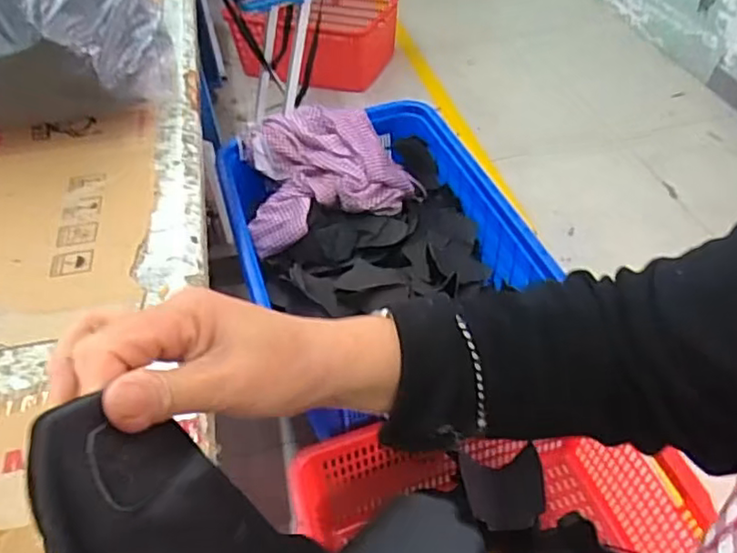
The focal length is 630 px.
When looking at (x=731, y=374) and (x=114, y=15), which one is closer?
(x=731, y=374)

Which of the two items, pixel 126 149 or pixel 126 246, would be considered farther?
pixel 126 149

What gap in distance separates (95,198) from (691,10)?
2.27 m

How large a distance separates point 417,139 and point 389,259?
13.49 inches

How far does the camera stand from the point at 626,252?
66.06 inches

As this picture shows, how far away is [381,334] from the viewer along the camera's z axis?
0.33 meters

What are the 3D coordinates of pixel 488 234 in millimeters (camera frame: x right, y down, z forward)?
(242, -86, 1275)

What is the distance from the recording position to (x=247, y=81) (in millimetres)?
2357

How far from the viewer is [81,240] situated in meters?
0.65

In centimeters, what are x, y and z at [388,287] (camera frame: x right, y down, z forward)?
(3.7, 2.2, 119.1)

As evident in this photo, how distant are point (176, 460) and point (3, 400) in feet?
1.04

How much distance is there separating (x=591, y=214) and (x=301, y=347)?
64.43 inches

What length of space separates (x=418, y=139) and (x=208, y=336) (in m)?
1.23

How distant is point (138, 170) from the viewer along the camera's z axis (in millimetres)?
731

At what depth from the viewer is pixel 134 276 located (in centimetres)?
60.6

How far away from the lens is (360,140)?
141.5 cm

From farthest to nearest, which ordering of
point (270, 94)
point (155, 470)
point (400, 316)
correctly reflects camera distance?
point (270, 94), point (400, 316), point (155, 470)

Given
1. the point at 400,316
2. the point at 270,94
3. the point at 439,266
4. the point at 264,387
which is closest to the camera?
the point at 264,387

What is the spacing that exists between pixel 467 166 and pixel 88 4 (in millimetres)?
802

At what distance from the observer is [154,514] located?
0.752ft

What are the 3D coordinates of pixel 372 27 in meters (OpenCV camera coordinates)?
(0.015, -0.891, 2.256)

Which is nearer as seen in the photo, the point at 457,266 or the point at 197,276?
the point at 197,276

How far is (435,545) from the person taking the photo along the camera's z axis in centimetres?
25.2
